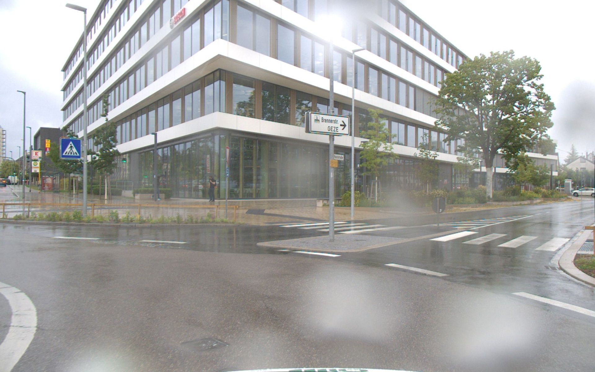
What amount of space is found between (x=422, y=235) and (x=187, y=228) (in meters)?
8.42

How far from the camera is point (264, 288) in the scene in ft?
24.3

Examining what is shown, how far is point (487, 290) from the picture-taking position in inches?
301

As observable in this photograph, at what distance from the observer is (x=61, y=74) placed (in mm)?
19421

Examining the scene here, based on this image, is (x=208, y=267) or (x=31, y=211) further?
(x=31, y=211)

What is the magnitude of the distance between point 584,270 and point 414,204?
1952cm

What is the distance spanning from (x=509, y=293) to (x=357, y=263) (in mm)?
3559

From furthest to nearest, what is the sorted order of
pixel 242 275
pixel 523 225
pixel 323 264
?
pixel 523 225 → pixel 323 264 → pixel 242 275

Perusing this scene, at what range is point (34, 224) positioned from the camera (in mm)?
19145

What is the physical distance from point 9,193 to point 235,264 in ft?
44.1

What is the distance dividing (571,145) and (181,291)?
884 centimetres

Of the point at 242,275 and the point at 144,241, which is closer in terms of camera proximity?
the point at 242,275

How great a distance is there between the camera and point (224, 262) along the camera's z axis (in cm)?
1004

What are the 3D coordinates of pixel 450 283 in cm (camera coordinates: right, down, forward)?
(240, 156, 814)

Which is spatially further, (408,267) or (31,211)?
(31,211)

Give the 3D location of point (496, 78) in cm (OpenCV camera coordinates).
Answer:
(1963, -1002, 5058)

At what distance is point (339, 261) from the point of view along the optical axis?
10.4 metres

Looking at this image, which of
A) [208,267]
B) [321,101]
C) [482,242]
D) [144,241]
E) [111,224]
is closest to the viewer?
[208,267]

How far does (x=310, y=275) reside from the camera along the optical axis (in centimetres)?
866

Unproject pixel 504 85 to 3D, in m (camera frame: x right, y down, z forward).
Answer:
(18.18, -8.35, 44.87)

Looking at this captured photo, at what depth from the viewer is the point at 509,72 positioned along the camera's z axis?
4433 centimetres

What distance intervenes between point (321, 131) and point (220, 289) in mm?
7507

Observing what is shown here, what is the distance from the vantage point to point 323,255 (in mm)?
11116
